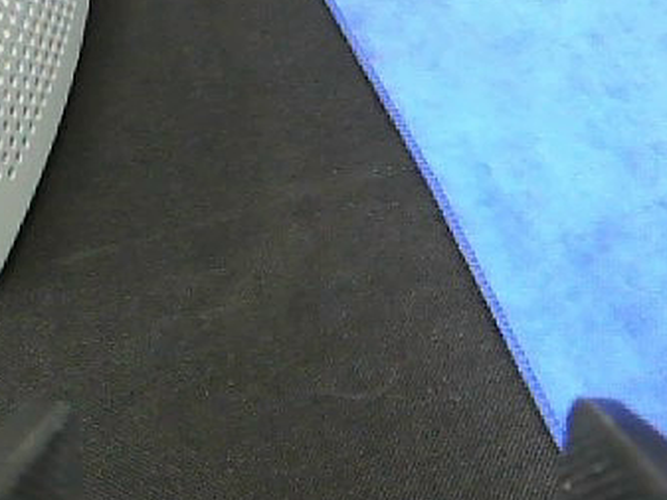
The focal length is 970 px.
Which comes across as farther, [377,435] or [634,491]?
[377,435]

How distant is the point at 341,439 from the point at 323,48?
0.796 ft

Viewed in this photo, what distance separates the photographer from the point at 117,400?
416 millimetres

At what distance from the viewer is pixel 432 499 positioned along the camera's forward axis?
382 mm

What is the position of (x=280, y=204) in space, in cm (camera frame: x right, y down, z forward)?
(-2.6, -2.2, 47.9)

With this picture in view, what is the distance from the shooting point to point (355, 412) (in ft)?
1.33

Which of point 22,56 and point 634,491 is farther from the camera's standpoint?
point 22,56

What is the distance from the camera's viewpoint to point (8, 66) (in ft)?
1.46

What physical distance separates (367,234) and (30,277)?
16.0cm

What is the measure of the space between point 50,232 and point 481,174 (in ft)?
0.70

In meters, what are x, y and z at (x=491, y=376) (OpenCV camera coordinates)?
(0.066, 0.053, 0.413)

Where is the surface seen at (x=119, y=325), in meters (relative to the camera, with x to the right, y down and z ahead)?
(-0.096, 0.034, 0.439)

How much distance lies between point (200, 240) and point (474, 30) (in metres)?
0.20

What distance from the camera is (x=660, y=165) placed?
481mm

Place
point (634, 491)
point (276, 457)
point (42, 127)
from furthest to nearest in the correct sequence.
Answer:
point (42, 127) > point (276, 457) > point (634, 491)

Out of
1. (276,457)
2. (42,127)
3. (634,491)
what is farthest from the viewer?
(42,127)

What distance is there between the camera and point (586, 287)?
1.440 ft

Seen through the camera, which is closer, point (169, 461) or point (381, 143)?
point (169, 461)

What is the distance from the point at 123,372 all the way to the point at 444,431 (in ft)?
0.46

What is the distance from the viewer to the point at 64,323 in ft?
1.45

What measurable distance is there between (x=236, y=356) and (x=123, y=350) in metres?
0.05

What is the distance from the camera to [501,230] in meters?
0.46

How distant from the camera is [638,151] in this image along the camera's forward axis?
48.7cm
